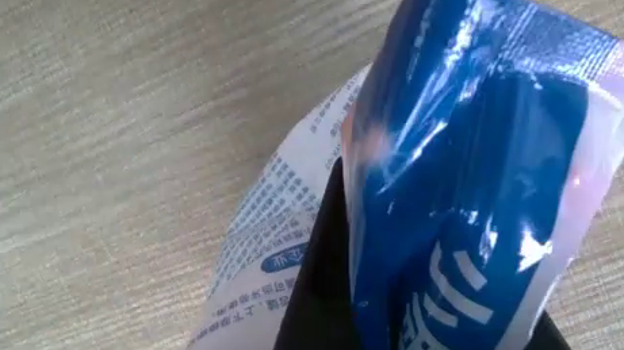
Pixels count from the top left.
Query: What depth would a depth sensor at the camera report for pixel column 43, row 112? Round it. Tell me briefly.
Result: Approximately 20 cm.
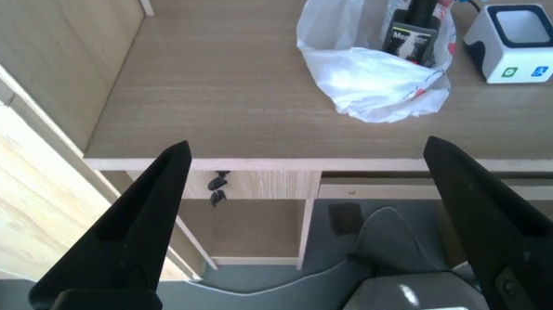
Query: What depth would a depth sensor at the camera report for the bag at column 375, row 69? Round it. Tell me briefly.
Result: Approximately 38 cm.
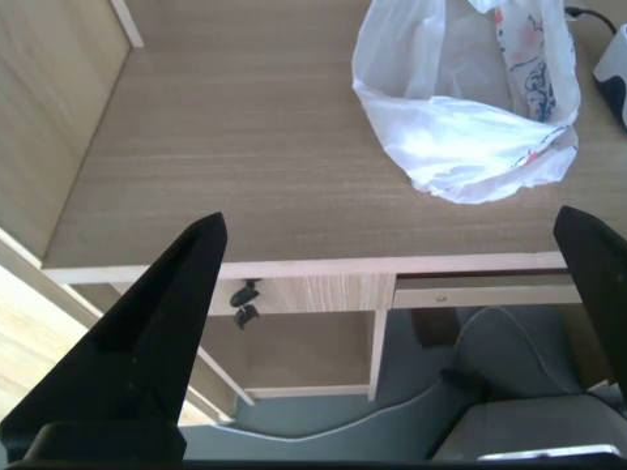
Query: What depth would a depth sensor at the camera report for pixel column 389, row 424? Round it. Tell me briefly.
Result: Approximately 95 cm.
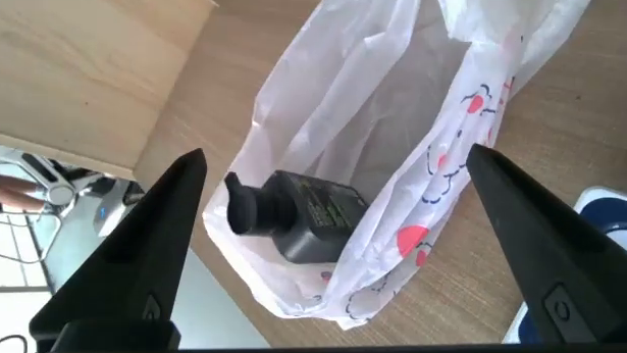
Query: What depth would a depth sensor at the camera report for the bag at column 430, row 167? Round it. Tell me briefly.
Result: Approximately 21 cm.
